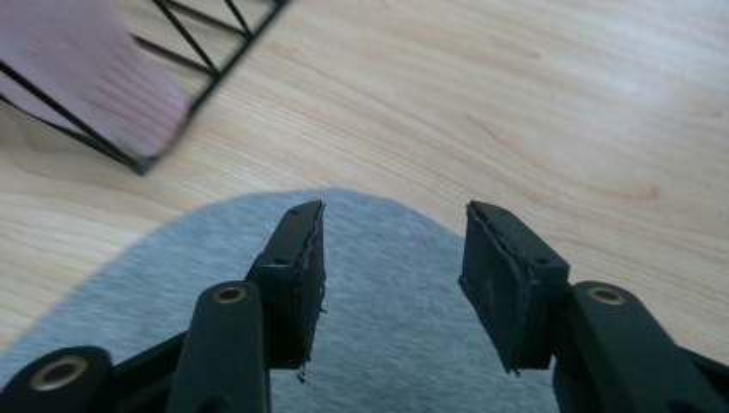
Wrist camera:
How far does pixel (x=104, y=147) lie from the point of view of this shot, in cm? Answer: Estimated at 17.5 cm.
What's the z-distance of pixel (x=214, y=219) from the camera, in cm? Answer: Looks like 16.3 cm.
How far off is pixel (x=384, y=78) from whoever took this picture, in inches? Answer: Approximately 7.9 in.
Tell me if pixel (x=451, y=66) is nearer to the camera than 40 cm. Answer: yes
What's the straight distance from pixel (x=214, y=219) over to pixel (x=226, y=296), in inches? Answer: They're about 4.0 in apart.
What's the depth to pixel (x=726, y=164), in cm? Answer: About 18.6 cm.
